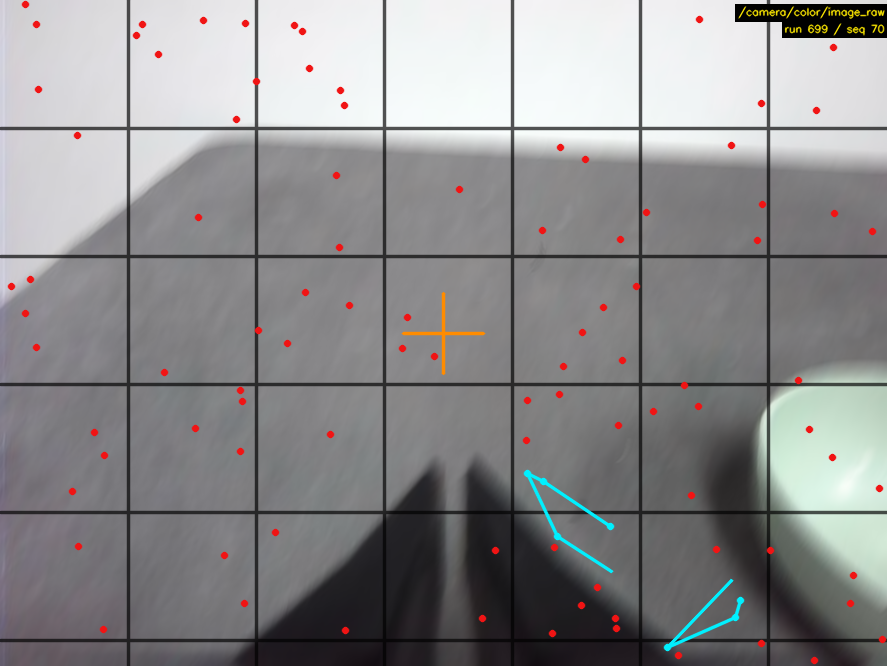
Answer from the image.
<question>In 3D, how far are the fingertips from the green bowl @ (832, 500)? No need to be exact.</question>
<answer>9 inches.</answer>
